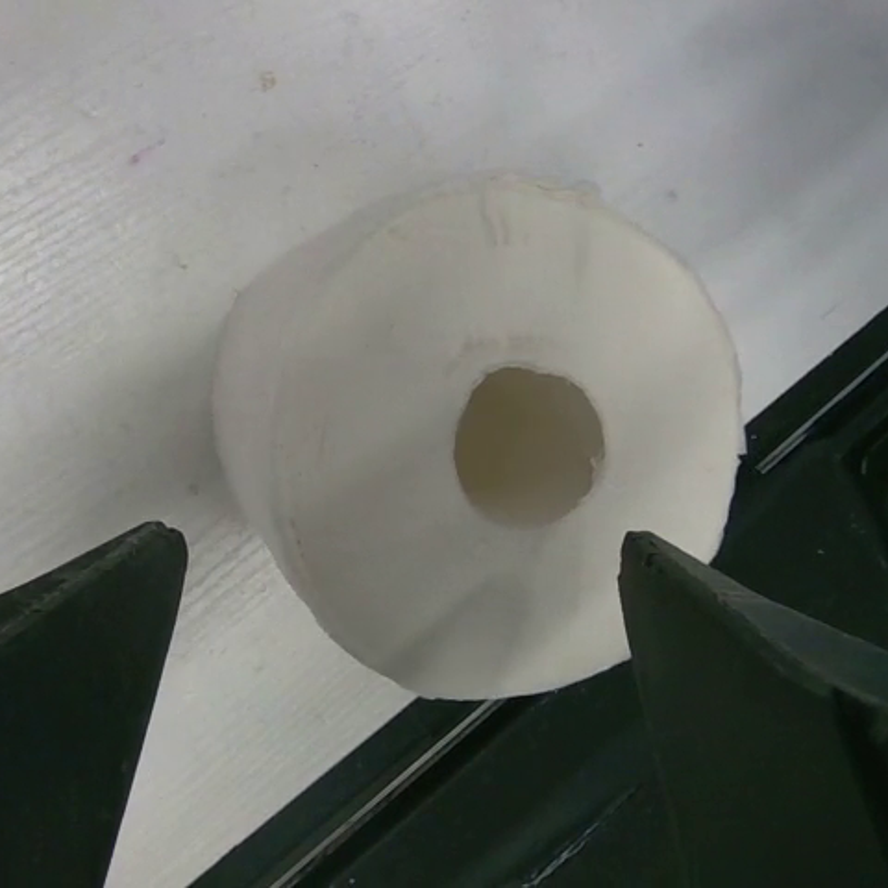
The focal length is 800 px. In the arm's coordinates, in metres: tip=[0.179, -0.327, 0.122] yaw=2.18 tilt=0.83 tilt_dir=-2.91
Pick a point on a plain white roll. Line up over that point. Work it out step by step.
Plain white roll: at (476, 393)
Where the gripper would land: (384, 536)
Offset right in the picture ≈ 0.023 m
Offset up in the picture ≈ 0.026 m
Picture right, in the arm's axes = (cos(yaw), sin(yaw)) = (cos(2.18), sin(2.18)) = (-0.572, 0.820)
Picture up, in the arm's axes = (-sin(yaw), cos(yaw)) = (-0.820, -0.572)
Move = offset right * picture right + offset up * picture up = 0.023 * (-0.572, 0.820) + 0.026 * (-0.820, -0.572) = (-0.034, 0.004) m
Target = tip + move = (0.179, -0.327) + (-0.034, 0.004) = (0.145, -0.323) m
Length of the move = sqrt((-0.034)^2 + 0.004^2) = 0.034 m
Lined up already (within 0.02 m)? 0.034 >= 0.02, so no
